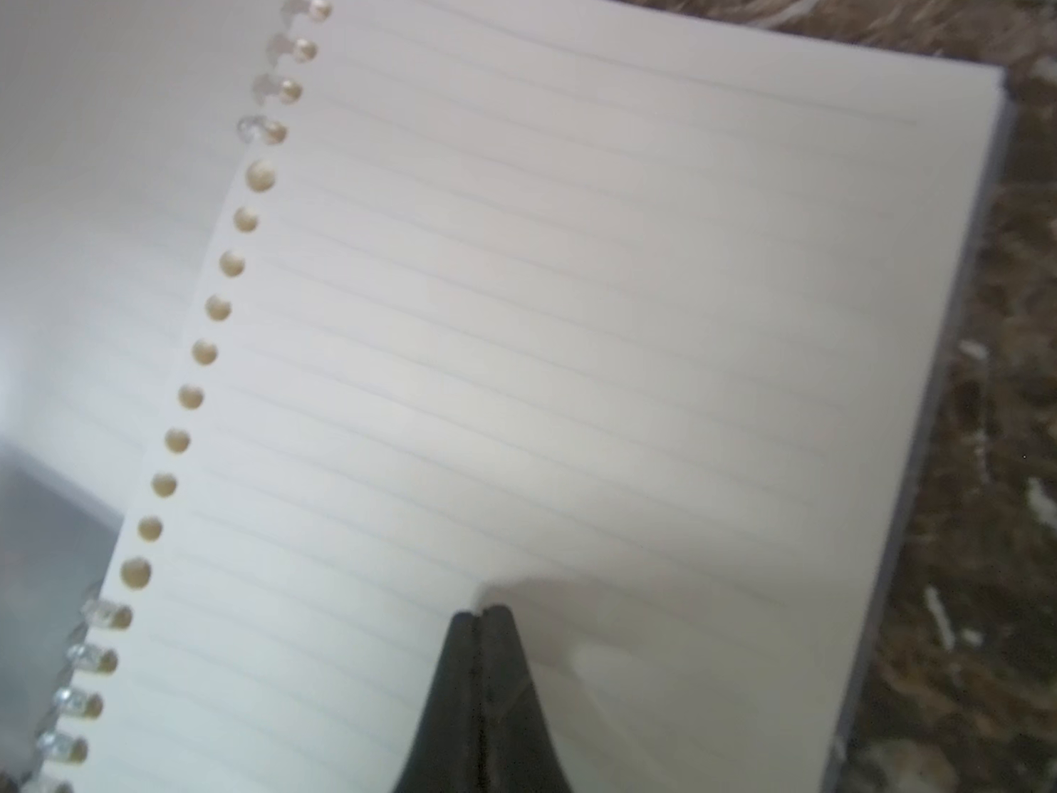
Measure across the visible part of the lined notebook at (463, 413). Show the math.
Physical size ≈ 15.7 cm
Opposite edges: (181, 338), (892, 527)
Apparent size = sqrt((892 - 181)^2 + (527 - 338)^2) = 736 px
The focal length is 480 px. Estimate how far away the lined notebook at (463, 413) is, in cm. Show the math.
Distance = focal length * physical size / apparent size = 480 * 15.7 / 736 = 10.2 cm
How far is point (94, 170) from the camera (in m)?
0.13
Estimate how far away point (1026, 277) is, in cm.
9.3
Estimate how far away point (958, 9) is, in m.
0.10
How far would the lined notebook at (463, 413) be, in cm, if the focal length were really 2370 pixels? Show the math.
Distance = focal length * physical size / apparent size = 2370 * 15.7 / 736 = 50.6 cm
